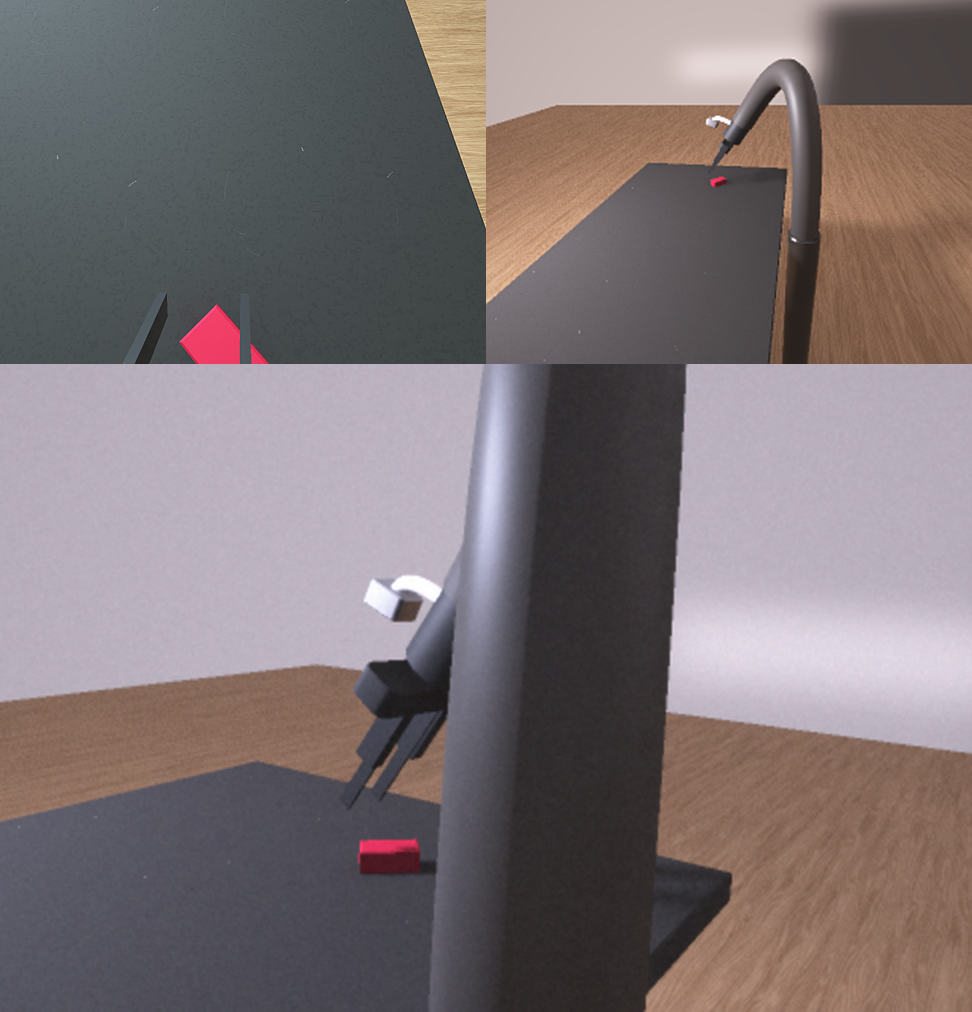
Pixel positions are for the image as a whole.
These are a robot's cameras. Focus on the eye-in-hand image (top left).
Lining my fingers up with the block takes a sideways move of 0.5 cm right.
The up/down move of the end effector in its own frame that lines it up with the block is 3.7 cm down.
